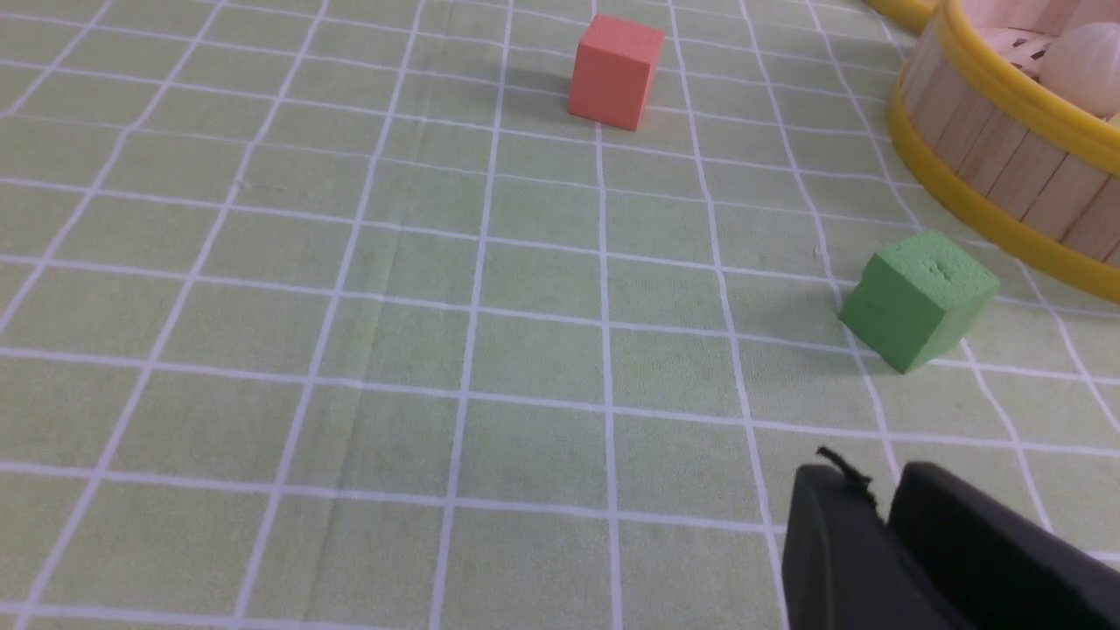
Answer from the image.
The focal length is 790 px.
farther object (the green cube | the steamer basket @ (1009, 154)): steamer basket
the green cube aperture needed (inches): 2
